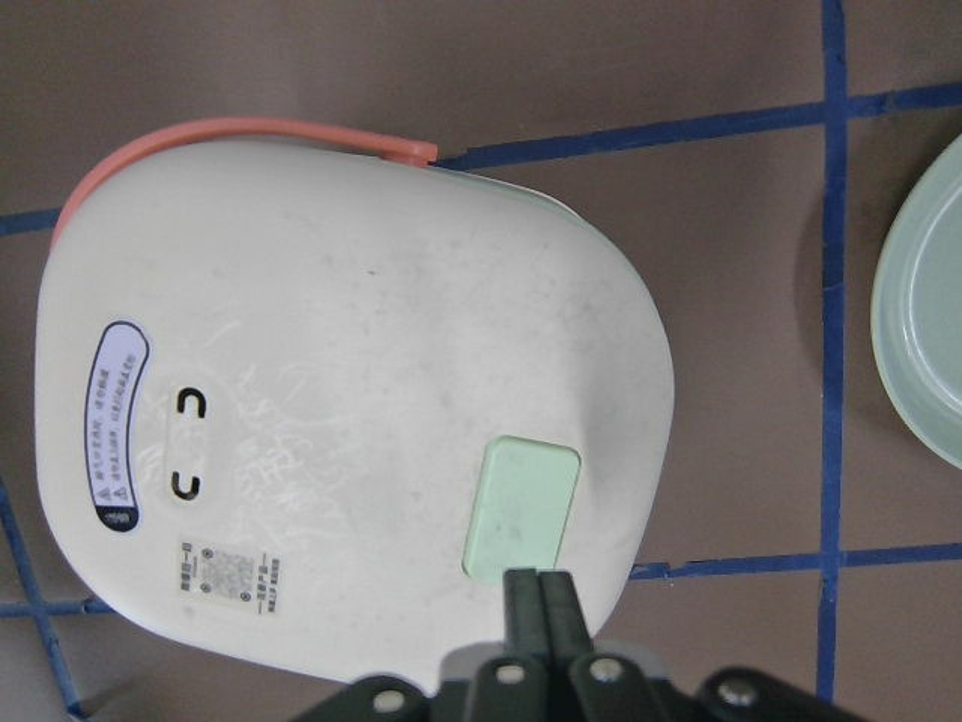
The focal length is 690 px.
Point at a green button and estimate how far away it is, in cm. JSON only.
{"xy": [522, 506], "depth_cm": 18.9}
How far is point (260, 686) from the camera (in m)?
0.437
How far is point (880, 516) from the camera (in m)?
0.374
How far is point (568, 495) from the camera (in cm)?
18.8
